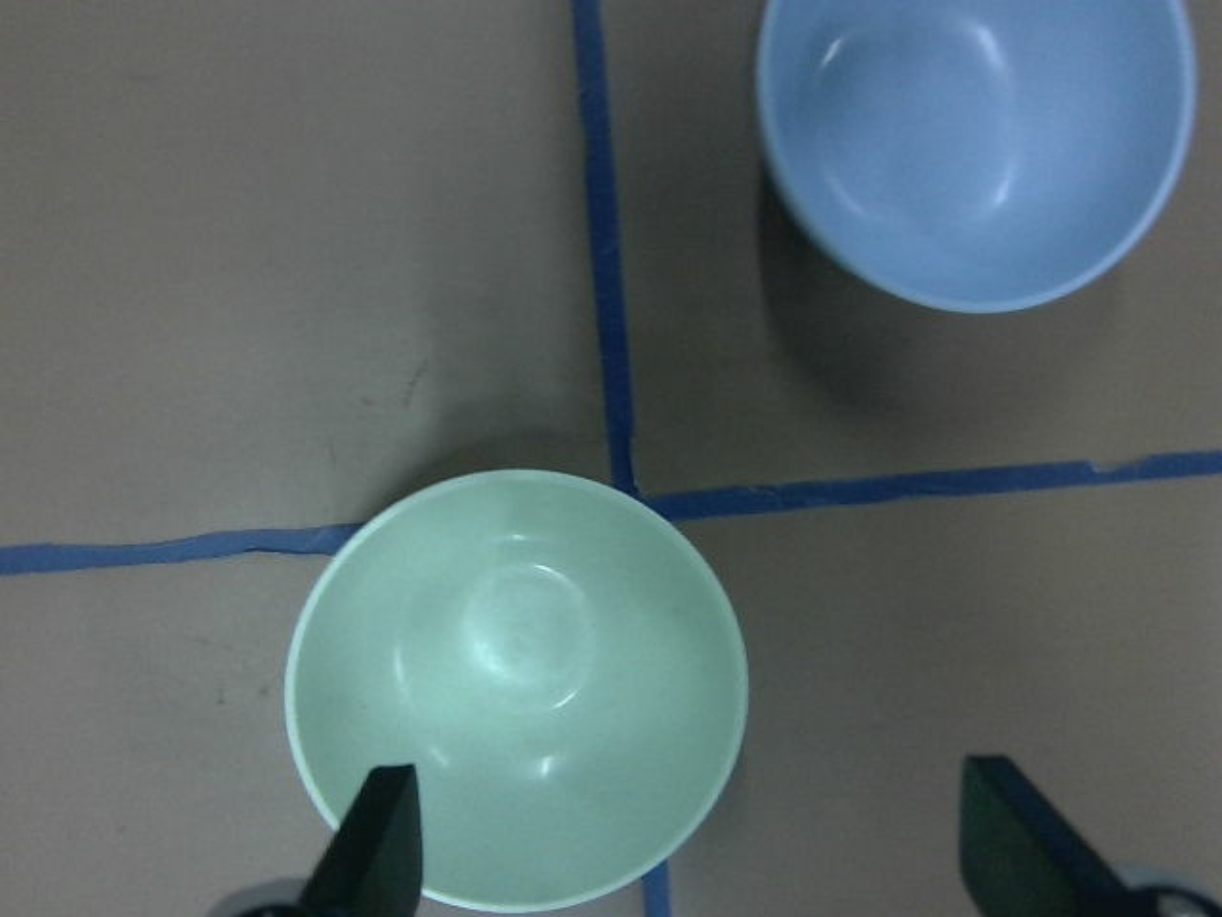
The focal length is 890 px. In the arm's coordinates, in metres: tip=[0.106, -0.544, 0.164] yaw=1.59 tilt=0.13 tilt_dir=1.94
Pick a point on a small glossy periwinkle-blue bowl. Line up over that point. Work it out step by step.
Small glossy periwinkle-blue bowl: at (974, 142)
Where the gripper would land: (604, 597)
Gap right in the picture ≈ 0.133 m
Gap up in the picture ≈ 0.155 m
Picture right, in the arm's axes = (cos(yaw), sin(yaw)) = (cos(1.59), sin(1.59)) = (-0.019, 1.000)
Picture up, in the arm's axes = (-sin(yaw), cos(yaw)) = (-1.000, -0.019)
Move = gap right × picture right + gap up × picture up = 0.133 × (-0.019, 1.000) + 0.155 × (-1.000, -0.019) = (-0.158, 0.130) m
Target = tip + move = (0.106, -0.544) + (-0.158, 0.130) = (-0.052, -0.414) m
Distance to move = √((-0.158)² + 0.130²) = 0.205 m
Lined up before moving (within 0.02 m)? 0.205 ≥ 0.02, so no
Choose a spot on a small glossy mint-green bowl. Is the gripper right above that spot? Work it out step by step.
Small glossy mint-green bowl: at (516, 688)
Where the gripper would land: (604, 597)
Gap right in the picture ≈ -0.032 m
Gap up in the picture ≈ -0.033 m
Picture right, in the arm's axes = (cos(yaw), sin(yaw)) = (cos(1.59), sin(1.59)) = (-0.019, 1.000)
Picture up, in the arm's axes = (-sin(yaw), cos(yaw)) = (-1.000, -0.019)
Move = gap right × picture right + gap up × picture up = -0.032 × (-0.019, 1.000) + (-0.033) × (-1.000, -0.019) = (0.034, -0.031) m
Target = tip + move = (0.106, -0.544) + (0.034, -0.031) = (0.140, -0.575) m
Distance to move = √(0.034² + (-0.031)²) = 0.046 m
Lined up (within 0.02 m)? 0.046 ≥ 0.02, so no
